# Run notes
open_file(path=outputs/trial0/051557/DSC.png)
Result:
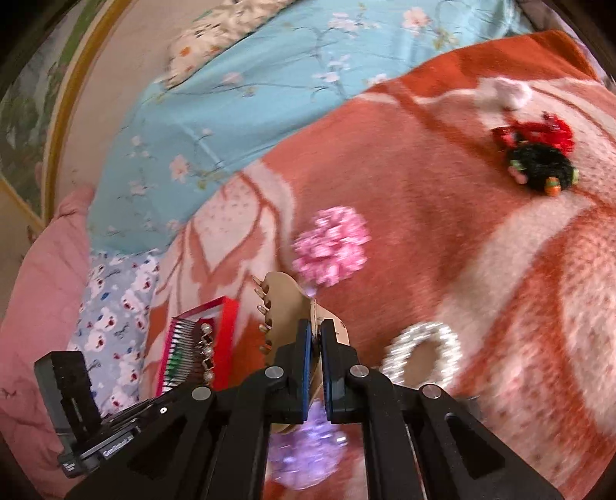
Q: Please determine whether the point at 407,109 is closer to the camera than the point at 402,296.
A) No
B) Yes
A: A)
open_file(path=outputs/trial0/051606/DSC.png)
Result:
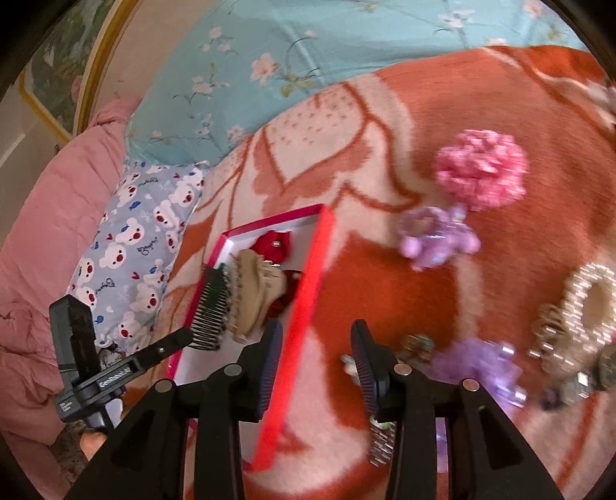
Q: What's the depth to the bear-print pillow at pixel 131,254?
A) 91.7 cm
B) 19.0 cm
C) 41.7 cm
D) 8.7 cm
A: C)
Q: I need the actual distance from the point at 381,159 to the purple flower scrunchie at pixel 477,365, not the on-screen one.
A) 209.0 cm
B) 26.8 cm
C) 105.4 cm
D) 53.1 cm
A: B)
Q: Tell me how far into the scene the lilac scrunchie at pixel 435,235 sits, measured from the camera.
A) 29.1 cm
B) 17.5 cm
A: B)
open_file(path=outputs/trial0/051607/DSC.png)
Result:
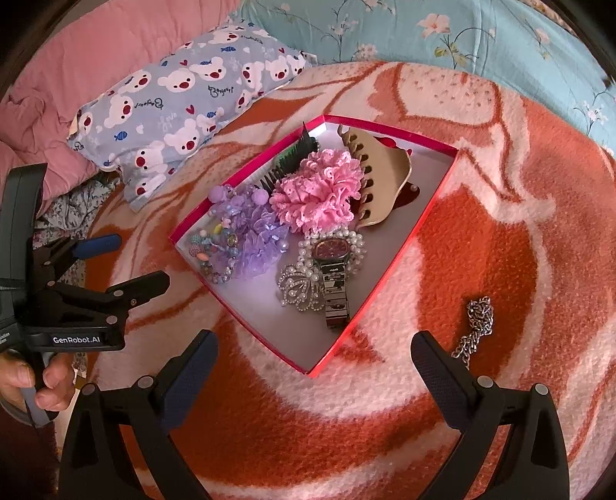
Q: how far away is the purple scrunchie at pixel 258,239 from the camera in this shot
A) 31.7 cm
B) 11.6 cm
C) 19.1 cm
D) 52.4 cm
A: C)
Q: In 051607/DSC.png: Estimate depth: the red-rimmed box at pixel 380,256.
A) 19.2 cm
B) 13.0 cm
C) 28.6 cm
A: A)
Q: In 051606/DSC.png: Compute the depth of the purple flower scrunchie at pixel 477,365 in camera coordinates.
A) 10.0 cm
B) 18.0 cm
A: A)
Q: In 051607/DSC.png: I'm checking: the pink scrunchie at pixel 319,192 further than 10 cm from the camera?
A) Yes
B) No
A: A)
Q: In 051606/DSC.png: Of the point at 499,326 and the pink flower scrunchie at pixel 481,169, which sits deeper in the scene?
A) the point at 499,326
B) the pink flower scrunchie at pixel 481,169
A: B)
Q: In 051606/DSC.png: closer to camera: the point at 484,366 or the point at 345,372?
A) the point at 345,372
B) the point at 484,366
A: B)
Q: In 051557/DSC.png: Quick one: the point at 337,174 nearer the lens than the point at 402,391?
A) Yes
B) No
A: B)
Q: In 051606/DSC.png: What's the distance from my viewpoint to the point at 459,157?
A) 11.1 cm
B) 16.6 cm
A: B)
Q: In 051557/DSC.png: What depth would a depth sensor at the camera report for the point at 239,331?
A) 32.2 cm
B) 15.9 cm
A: A)
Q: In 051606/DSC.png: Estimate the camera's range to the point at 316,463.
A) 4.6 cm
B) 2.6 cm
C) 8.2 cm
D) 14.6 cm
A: D)
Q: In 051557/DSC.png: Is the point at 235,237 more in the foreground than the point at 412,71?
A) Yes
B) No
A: B)
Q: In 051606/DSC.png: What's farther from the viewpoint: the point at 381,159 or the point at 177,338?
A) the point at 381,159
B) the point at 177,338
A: A)
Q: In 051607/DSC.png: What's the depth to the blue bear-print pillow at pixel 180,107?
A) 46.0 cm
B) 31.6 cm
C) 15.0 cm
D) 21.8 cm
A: B)
